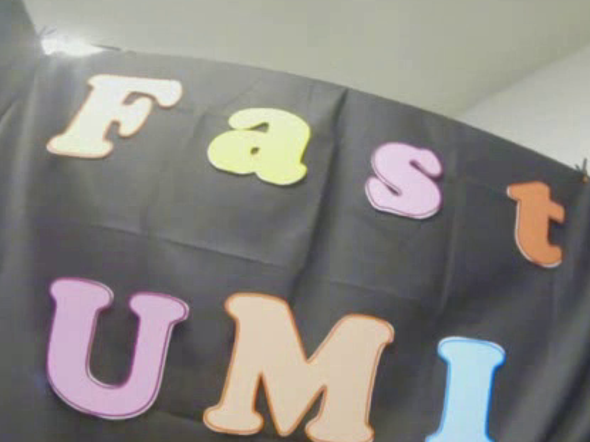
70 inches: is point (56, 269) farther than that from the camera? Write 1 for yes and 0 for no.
0
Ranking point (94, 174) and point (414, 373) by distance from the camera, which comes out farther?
Point (94, 174)
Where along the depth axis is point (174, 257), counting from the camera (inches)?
37.0 inches
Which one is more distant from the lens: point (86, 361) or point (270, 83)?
Point (270, 83)
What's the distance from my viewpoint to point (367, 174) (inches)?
43.7 inches
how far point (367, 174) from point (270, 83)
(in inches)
16.0 inches
